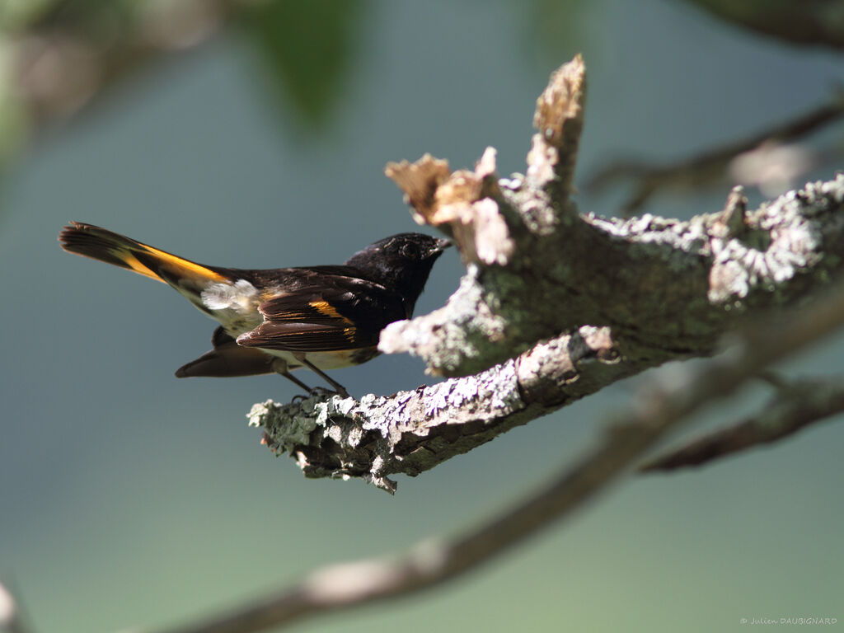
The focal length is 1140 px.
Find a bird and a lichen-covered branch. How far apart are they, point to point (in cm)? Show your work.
Bird: pixel (281, 303), depth ≈ 37.6 cm
Lichen-covered branch: pixel (438, 411), depth ≈ 29.2 cm
Difference across the image ≈ 5.8 cm
Depth difference = 37.6 - 29.2 = 8.4 cm
Straight-line distance = sqrt(difference across the image^2 + depth difference^2) = sqrt(5.8^2 + 8.4^2) = 10.2 cm
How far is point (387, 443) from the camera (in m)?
0.306
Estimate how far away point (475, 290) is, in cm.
24.8
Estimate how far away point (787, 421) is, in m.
0.232
